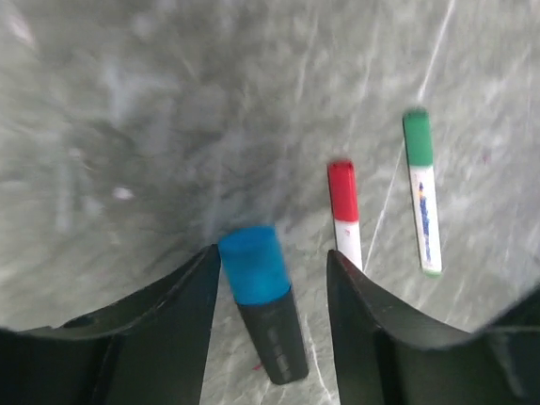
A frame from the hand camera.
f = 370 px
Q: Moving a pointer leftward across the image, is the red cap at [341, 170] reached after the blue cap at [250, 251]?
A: No.
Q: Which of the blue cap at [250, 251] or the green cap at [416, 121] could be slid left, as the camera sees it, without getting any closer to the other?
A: The blue cap.
